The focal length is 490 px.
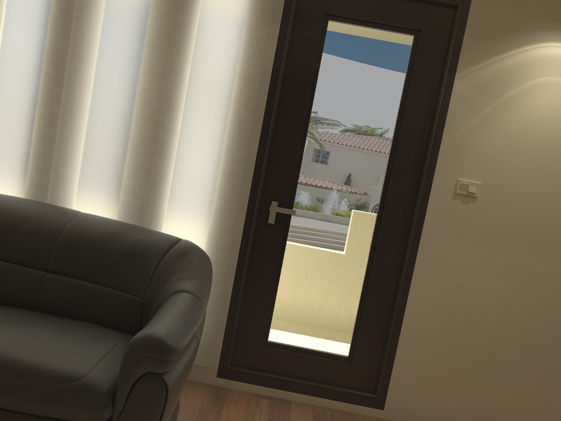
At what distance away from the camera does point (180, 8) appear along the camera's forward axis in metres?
2.71

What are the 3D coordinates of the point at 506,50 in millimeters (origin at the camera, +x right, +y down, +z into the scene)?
(1247, -881, 2680)

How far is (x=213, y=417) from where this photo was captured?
2.54m

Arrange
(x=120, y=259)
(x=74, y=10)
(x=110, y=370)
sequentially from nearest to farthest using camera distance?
(x=110, y=370) < (x=120, y=259) < (x=74, y=10)

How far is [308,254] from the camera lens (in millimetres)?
2869

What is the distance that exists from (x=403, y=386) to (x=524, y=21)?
2.17 metres

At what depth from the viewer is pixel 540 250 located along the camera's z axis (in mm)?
2764

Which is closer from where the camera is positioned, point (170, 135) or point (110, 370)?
point (110, 370)

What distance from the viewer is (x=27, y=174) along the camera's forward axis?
2.81 meters

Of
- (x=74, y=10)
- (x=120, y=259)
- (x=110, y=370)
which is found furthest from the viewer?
(x=74, y=10)

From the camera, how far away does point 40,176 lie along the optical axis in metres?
2.81

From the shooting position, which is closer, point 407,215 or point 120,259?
point 120,259

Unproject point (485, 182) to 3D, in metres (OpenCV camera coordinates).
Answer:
(1.16, -0.16, 2.74)

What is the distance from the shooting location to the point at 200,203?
9.16 ft

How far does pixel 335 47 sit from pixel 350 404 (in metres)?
2.08

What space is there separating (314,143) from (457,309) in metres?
1.27

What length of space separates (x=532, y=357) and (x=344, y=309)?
111 cm

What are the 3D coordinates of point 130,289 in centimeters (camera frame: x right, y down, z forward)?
(-74, 39, 240)

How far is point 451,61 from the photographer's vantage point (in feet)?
8.84

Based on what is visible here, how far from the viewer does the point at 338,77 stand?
2.78 m

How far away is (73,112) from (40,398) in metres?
1.61

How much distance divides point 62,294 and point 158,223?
0.65m
